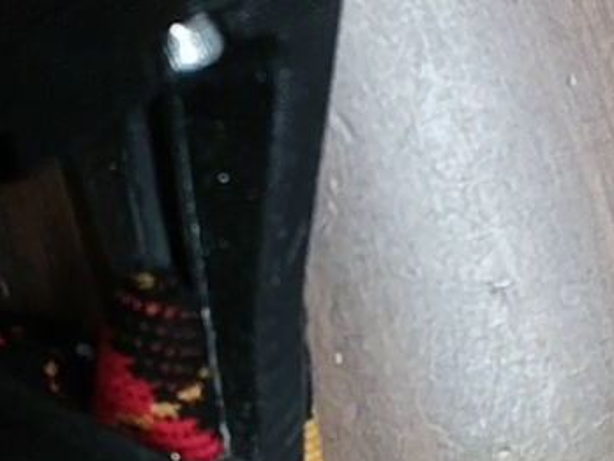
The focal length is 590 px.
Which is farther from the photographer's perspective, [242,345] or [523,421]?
[523,421]

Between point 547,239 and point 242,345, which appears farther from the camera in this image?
point 547,239

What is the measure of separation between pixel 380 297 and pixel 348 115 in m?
0.03

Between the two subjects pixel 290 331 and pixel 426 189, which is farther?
pixel 426 189

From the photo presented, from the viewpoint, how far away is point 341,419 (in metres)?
0.10

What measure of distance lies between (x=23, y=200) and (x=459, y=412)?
0.08 m

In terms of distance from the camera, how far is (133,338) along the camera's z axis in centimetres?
6.5

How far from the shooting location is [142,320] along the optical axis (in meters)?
0.07

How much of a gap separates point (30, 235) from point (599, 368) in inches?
4.16

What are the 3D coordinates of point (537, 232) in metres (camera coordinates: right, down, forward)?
(0.041, 0.000, 0.101)

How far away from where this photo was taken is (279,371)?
0.222 feet

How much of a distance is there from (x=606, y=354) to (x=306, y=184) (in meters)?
0.08

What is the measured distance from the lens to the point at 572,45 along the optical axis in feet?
0.33

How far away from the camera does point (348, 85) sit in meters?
0.10

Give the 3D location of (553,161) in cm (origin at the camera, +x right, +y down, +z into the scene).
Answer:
(4.4, -1.3, 10.1)

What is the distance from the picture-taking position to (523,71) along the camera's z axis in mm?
100

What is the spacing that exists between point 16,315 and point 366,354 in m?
0.06

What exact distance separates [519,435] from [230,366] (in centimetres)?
6.4

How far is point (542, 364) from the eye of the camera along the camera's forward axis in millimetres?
101

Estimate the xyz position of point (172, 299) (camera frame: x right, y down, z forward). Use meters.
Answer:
(-0.015, 0.008, 0.064)

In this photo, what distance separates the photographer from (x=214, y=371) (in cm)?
6.6
